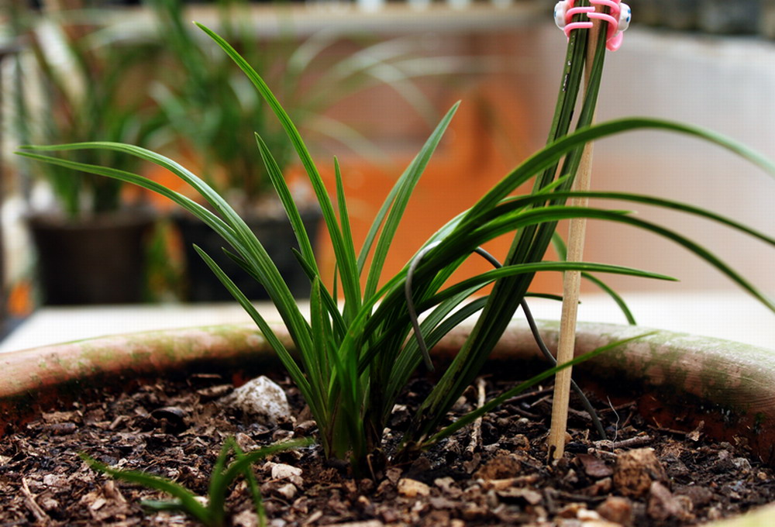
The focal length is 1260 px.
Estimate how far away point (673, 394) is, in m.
0.749
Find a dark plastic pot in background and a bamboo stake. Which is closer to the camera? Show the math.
Dark plastic pot in background: at (215, 245), depth ~ 130.1 cm
Bamboo stake: at (570, 287), depth ~ 70.5 cm
Compare the depths: 70.5 < 130.1
Closer: bamboo stake
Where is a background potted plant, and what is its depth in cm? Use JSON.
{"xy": [86, 204], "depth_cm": 143.2}
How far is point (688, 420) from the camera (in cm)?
74.4
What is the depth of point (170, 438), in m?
0.743
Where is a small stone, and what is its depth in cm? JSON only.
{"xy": [260, 400], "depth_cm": 75.7}
